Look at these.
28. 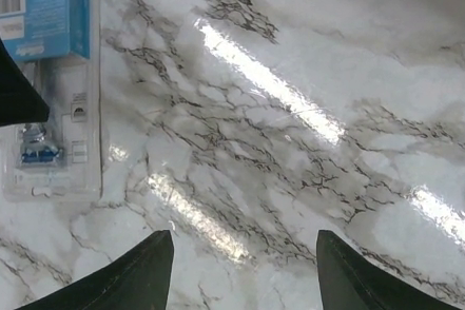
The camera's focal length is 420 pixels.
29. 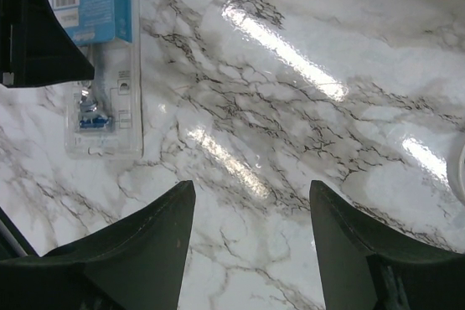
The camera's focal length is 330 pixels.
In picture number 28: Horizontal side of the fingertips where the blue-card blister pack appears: left
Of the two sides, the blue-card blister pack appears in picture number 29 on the left.
